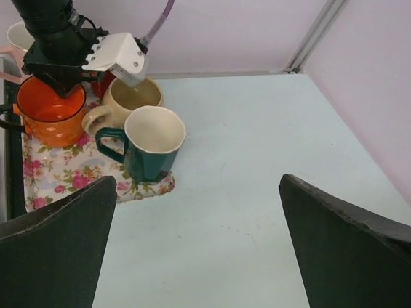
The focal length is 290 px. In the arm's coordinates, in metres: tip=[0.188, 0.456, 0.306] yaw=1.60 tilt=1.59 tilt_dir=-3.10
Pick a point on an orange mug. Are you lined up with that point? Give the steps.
Orange mug: at (51, 111)
Going straight down, the gripper lands at: (139, 302)
Offset right in the image ≈ -0.179 m
Offset up in the image ≈ 0.247 m
Image right, in the arm's axes = (cos(yaw), sin(yaw)) = (cos(1.60), sin(1.60)) = (-0.029, 1.000)
Image up, in the arm's axes = (-sin(yaw), cos(yaw)) = (-1.000, -0.029)
Move = offset right × image right + offset up × image up = -0.179 × (-0.029, 1.000) + 0.247 × (-1.000, -0.029) = (-0.242, -0.186) m
Target = tip + move = (0.188, 0.456) + (-0.242, -0.186) = (-0.054, 0.270) m
Length of the move = √((-0.242)² + (-0.186)²) = 0.305 m
Lined up (within 0.02 m)? 0.305 ≥ 0.02, so no
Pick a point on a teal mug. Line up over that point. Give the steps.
Teal mug: at (149, 143)
Going straight down, the gripper lands at: (139, 302)
Offset right in the image ≈ -0.022 m (measured in the arm's xy plane; from this camera angle, the point appears right of the landing spot)
Offset up in the image ≈ 0.173 m
Image right, in the arm's axes = (cos(yaw), sin(yaw)) = (cos(1.60), sin(1.60)) = (-0.029, 1.000)
Image up, in the arm's axes = (-sin(yaw), cos(yaw)) = (-1.000, -0.029)
Move = offset right × image right + offset up × image up = -0.022 × (-0.029, 1.000) + 0.173 × (-1.000, -0.029) = (-0.172, -0.027) m
Target = tip + move = (0.188, 0.456) + (-0.172, -0.027) = (0.016, 0.429) m
Length of the move = √((-0.172)² + (-0.027)²) = 0.174 m
Already lined up (within 0.02 m)? 0.174 ≥ 0.02, so no
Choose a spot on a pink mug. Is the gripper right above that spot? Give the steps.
Pink mug: at (3, 48)
Going straight down, the gripper lands at: (139, 302)
Offset right in the image ≈ -0.247 m
Offset up in the image ≈ 0.284 m
Image right, in the arm's axes = (cos(yaw), sin(yaw)) = (cos(1.60), sin(1.60)) = (-0.029, 1.000)
Image up, in the arm's axes = (-sin(yaw), cos(yaw)) = (-1.000, -0.029)
Move = offset right × image right + offset up × image up = -0.247 × (-0.029, 1.000) + 0.284 × (-1.000, -0.029) = (-0.277, -0.255) m
Target = tip + move = (0.188, 0.456) + (-0.277, -0.255) = (-0.089, 0.201) m
Length of the move = √((-0.277)² + (-0.255)²) = 0.377 m
Lined up (within 0.02 m)? 0.377 ≥ 0.02, so no
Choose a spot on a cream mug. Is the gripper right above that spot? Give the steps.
Cream mug: at (127, 98)
Going straight down, the gripper lands at: (139, 302)
Offset right in the image ≈ -0.070 m
Offset up in the image ≈ 0.301 m
Image right, in the arm's axes = (cos(yaw), sin(yaw)) = (cos(1.60), sin(1.60)) = (-0.029, 1.000)
Image up, in the arm's axes = (-sin(yaw), cos(yaw)) = (-1.000, -0.029)
Move = offset right × image right + offset up × image up = -0.070 × (-0.029, 1.000) + 0.301 × (-1.000, -0.029) = (-0.299, -0.079) m
Target = tip + move = (0.188, 0.456) + (-0.299, -0.079) = (-0.111, 0.377) m
Length of the move = √((-0.299)² + (-0.079)²) = 0.309 m
Lined up (within 0.02 m)? 0.309 ≥ 0.02, so no
